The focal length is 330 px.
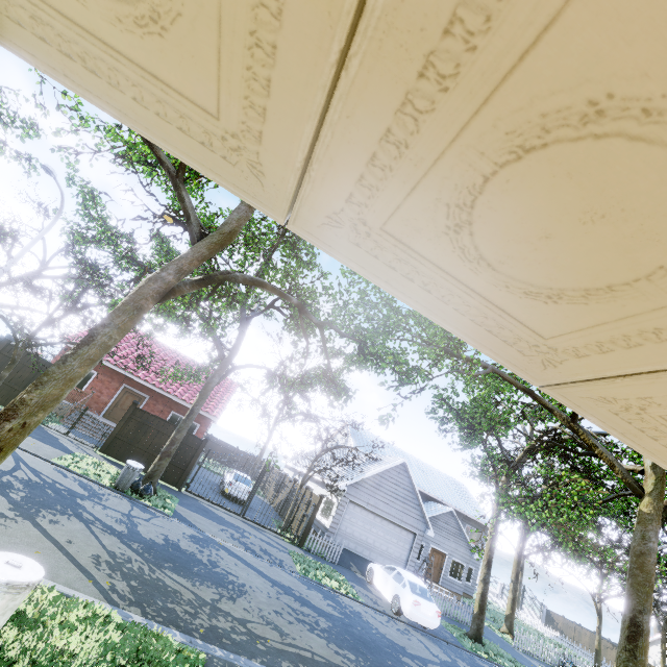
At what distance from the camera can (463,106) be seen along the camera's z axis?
53 centimetres

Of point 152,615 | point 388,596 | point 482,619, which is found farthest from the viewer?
point 482,619

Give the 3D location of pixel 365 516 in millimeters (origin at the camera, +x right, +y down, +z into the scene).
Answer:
(1930, 11106, 20250)

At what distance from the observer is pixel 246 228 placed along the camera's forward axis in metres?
17.1

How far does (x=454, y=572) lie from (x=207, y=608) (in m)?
25.9

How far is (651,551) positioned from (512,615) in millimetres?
20145

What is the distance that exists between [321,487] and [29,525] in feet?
62.2

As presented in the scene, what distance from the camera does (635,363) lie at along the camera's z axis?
0.85 meters

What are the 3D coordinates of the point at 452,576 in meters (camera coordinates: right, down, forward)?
(9.31, 18.98, 26.02)

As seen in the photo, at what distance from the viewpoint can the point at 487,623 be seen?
21.6m

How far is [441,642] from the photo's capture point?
44.5ft

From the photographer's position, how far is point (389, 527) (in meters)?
20.5

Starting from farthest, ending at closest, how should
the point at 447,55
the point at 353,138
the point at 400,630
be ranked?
the point at 400,630 > the point at 353,138 > the point at 447,55

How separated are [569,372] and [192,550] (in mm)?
11959

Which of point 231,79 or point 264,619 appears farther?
point 264,619

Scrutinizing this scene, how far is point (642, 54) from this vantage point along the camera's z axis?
402mm

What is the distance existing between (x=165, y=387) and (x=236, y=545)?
1224 cm

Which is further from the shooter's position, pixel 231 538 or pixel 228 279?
pixel 231 538

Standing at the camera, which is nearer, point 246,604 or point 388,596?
point 246,604

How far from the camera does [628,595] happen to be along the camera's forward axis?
7059mm

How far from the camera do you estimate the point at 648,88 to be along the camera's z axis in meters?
0.42

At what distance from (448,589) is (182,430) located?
24578 mm

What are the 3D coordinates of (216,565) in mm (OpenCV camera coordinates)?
(-3414, 6752, 9711)
